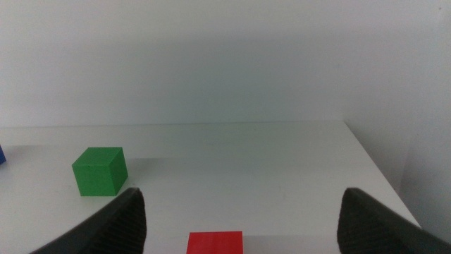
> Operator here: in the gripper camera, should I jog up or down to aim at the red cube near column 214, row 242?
I'd say down.
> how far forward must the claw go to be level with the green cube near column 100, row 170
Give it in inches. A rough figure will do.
11 inches ahead.
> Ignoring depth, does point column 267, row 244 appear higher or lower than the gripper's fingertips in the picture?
Point column 267, row 244 is lower in the picture.
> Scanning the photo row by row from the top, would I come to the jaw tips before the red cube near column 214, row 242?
Yep.
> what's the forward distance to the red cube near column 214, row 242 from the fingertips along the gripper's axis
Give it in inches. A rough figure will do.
5 inches along the approach axis.
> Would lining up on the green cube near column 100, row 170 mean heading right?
nope
